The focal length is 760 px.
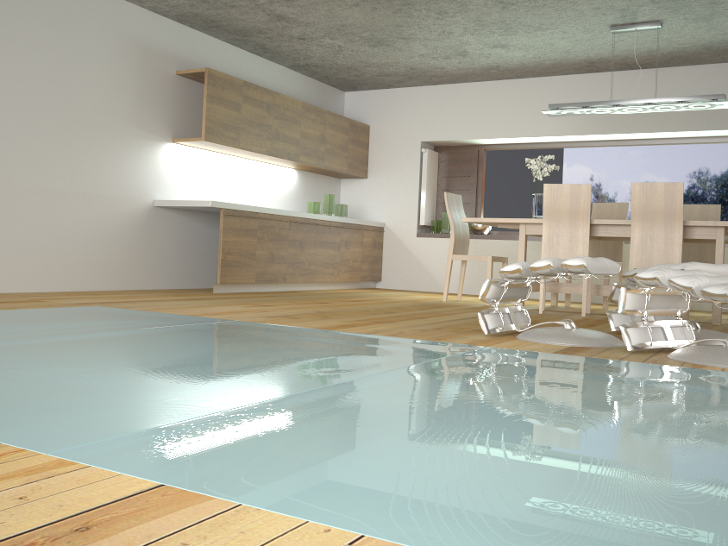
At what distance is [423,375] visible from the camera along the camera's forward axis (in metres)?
2.57

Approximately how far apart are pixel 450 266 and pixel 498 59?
2.29m

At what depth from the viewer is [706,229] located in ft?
18.7

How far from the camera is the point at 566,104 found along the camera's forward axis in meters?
6.73

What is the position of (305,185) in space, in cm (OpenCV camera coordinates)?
(-68, -103, 892)

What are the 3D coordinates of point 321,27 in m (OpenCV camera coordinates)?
(-0.39, -2.24, 6.87)

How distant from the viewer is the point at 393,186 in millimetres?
9286

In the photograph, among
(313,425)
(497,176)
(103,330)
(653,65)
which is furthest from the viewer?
(497,176)

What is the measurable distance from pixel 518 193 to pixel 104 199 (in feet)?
15.8

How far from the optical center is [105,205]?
6.27 meters

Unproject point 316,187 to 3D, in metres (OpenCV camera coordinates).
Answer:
(-0.58, -1.02, 9.13)

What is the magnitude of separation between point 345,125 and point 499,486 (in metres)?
7.86

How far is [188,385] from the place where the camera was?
7.12 ft

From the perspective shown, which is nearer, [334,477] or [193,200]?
[334,477]

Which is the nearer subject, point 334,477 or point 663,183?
point 334,477

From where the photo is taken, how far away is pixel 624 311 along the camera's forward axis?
11.6 ft

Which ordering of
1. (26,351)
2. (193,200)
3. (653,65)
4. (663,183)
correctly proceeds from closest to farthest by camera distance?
(26,351), (663,183), (193,200), (653,65)

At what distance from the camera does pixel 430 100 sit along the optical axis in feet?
29.7

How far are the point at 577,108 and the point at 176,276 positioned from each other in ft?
12.9

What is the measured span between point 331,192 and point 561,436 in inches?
309

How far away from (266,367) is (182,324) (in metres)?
1.39

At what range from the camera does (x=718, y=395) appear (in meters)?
2.46
